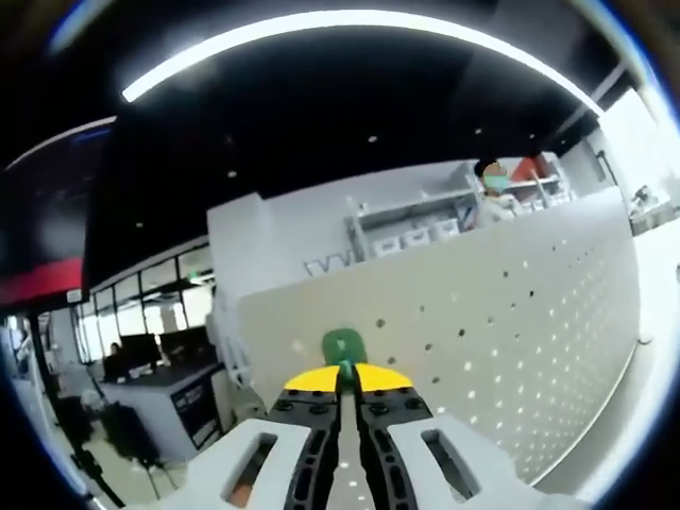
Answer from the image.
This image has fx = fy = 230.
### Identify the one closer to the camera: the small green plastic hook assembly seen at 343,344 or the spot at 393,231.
The small green plastic hook assembly seen at 343,344

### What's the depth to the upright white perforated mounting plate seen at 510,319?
13.2 centimeters

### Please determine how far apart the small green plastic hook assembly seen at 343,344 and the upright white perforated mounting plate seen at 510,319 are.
12.6 centimeters

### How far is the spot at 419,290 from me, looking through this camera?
13.4 centimeters

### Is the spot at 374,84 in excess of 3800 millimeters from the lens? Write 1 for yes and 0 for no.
0

